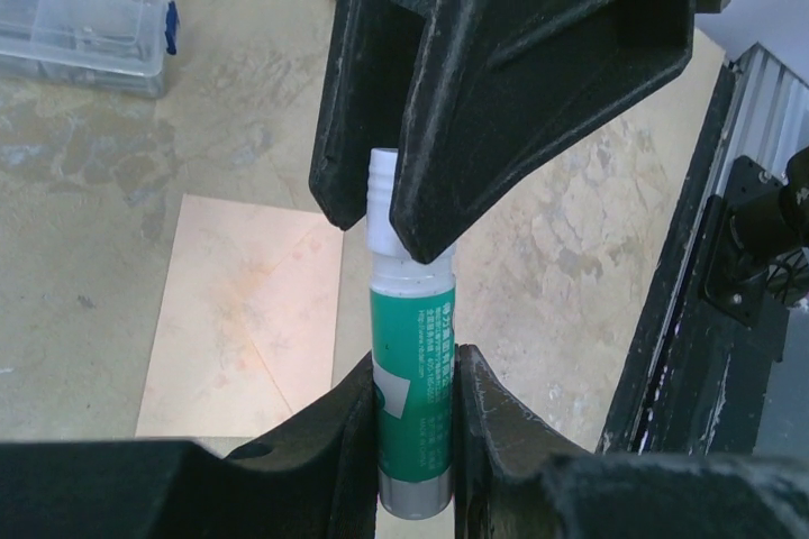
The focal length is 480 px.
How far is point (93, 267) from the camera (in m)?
0.30
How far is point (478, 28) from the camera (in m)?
0.08
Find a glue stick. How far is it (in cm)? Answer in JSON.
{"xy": [411, 285], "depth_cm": 10.0}
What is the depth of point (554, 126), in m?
0.10
